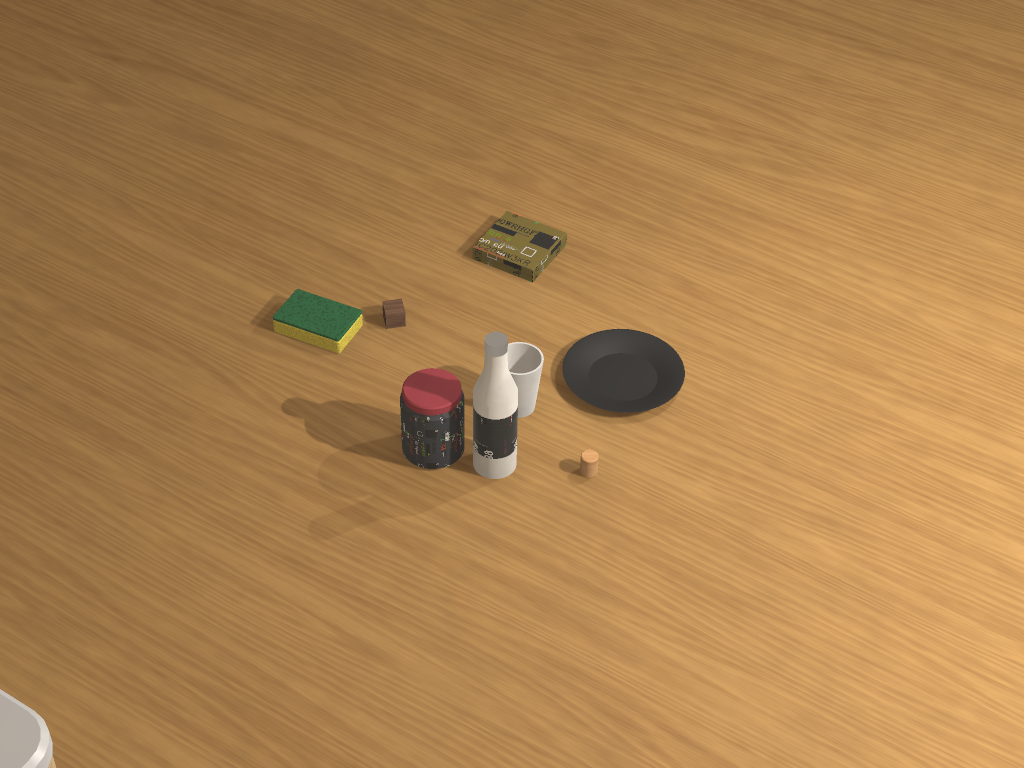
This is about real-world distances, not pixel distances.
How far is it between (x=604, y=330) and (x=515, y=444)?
30.2 cm

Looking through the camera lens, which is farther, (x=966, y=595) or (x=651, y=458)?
(x=651, y=458)

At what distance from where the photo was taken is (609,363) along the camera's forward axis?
248.8 cm

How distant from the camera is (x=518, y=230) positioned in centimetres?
267.6

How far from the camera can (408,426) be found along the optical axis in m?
2.288

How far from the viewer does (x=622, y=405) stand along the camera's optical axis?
241.4cm

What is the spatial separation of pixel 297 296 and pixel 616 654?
783 mm

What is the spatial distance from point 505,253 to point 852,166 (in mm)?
644

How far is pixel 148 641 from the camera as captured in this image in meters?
2.114

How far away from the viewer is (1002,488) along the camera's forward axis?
2.324m

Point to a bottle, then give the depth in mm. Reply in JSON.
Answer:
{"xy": [495, 412], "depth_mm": 2234}

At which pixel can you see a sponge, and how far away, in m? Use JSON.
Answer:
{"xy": [318, 320], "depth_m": 2.507}

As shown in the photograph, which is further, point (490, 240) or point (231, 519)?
point (490, 240)

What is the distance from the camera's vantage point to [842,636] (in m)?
2.135

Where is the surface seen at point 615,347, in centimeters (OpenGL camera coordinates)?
(15.3, 5.4, -250.8)

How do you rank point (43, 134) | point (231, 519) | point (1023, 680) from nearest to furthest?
1. point (1023, 680)
2. point (231, 519)
3. point (43, 134)

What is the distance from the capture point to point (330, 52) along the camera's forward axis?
3.083m

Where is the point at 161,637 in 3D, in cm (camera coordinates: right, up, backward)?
(-43.8, -31.7, -211.8)

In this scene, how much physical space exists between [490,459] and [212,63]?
1.136 m
